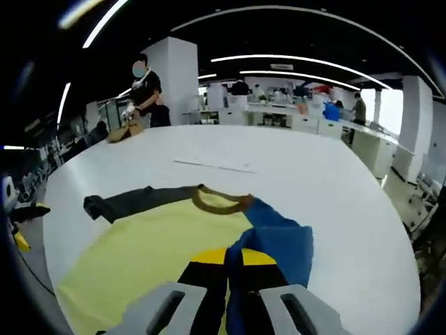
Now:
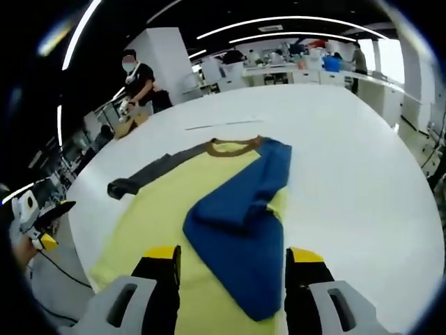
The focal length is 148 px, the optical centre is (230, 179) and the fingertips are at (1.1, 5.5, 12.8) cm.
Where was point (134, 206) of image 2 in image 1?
[107, 236]
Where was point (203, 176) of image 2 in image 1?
[184, 229]
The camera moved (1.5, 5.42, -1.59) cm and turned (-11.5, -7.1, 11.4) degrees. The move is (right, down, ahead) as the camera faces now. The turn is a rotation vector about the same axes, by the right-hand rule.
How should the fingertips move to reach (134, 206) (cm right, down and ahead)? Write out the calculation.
Match in image 1: (107, 236)
Lens distortion: too large to triangulate
Estimated depth ≈ 27.5 cm
Right of the camera ≈ -21.5 cm
Down from the camera ≈ 5.9 cm
Offset = (right, down, depth) − fingertips = (-21.5, 5.9, 27.5) − (1.1, 5.5, 12.8) = (-22.6, 0.4, 14.7) cm
Would closing now pinch that exact spot? no
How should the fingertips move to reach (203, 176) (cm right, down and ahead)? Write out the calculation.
Match in image 1: (184, 229)
Lens distortion: too large to triangulate
Estimated depth ≈ 27.9 cm
Right of the camera = (x − centre x) × depth ÷ focal length = (203 − 230) × 27.9 ÷ 148 = -5.1 cm
Down from the camera = (y − centre y) × depth ÷ focal length = (176 − 179) × 27.9 ÷ 148 = -0.6 cm
Offset = (right, down, depth) − fingertips = (-5.1, -0.6, 27.9) − (1.1, 5.5, 12.8) = (-6.2, -6.1, 15.1) cm
Would closing now pinch that exact spot? no
